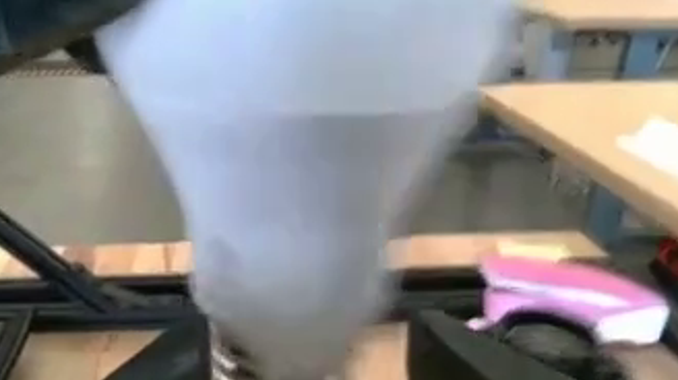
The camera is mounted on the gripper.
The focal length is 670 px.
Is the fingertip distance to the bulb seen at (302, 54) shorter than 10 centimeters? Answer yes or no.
yes
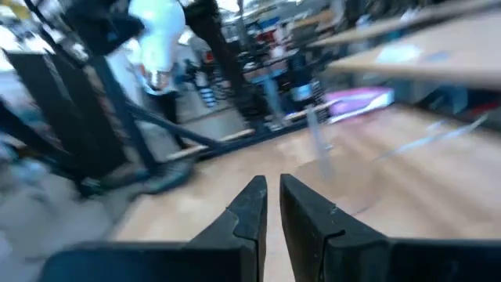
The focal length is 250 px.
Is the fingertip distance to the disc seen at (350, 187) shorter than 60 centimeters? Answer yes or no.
yes
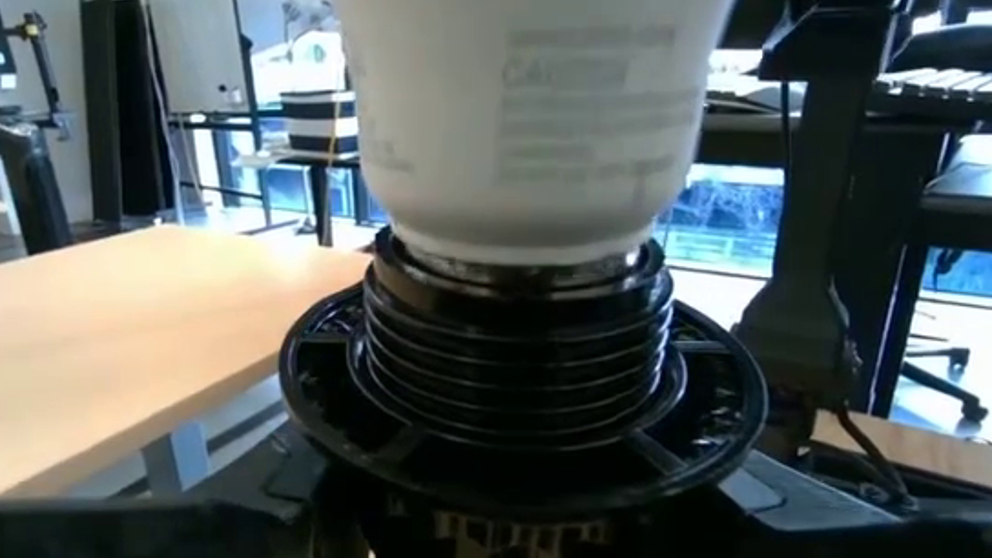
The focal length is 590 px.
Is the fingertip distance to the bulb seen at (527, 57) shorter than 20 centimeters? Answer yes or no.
yes
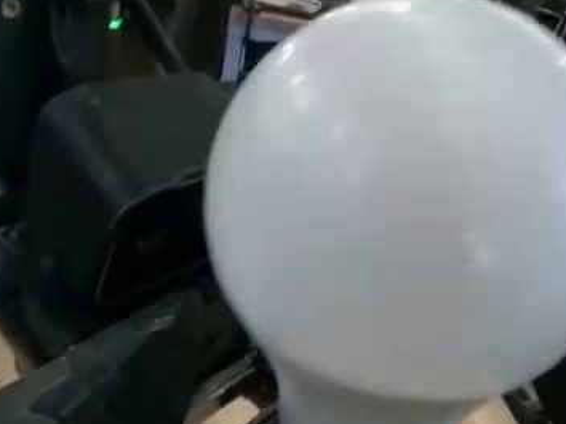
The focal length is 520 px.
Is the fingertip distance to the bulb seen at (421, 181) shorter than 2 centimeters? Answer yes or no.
no
